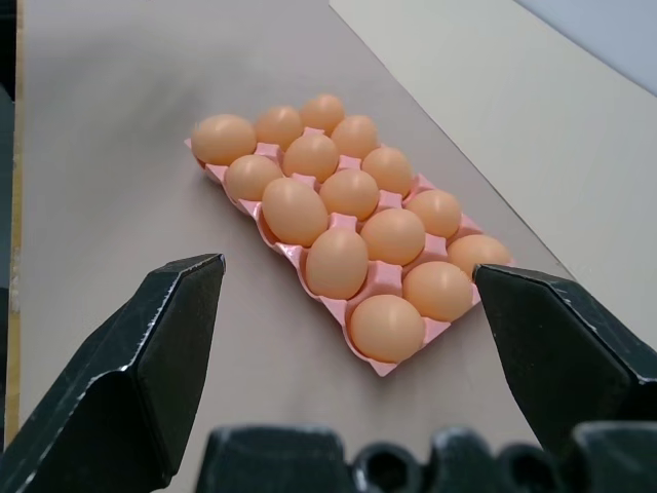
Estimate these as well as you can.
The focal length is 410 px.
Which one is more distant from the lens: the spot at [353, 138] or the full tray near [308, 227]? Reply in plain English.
The spot at [353, 138], by depth.
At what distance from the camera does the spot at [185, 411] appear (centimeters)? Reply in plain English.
That's 7.3 centimetres.
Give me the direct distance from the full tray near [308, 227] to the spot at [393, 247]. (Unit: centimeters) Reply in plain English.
Roughly 5.7 centimetres.
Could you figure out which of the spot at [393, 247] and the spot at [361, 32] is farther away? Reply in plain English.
The farther one is the spot at [361, 32].
